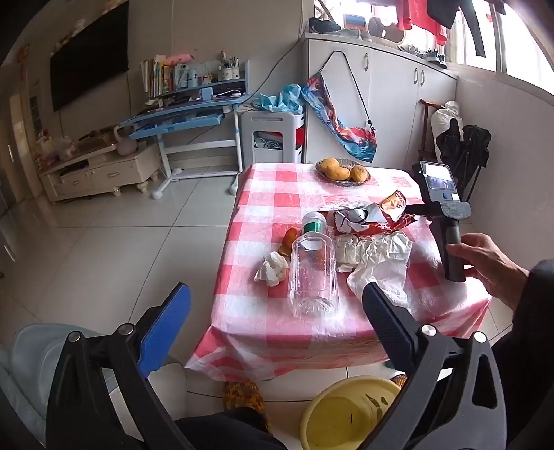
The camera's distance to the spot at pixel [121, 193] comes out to 139 centimeters.
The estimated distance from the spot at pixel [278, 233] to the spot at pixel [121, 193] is 163 centimeters.
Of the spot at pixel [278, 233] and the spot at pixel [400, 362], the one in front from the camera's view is the spot at pixel [400, 362].
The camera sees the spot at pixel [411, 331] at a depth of 7 centimeters.
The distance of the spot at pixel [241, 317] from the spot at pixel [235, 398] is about 37 centimeters.
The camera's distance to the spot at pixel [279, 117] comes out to 113 centimeters.
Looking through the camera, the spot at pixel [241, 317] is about 25 centimeters away.
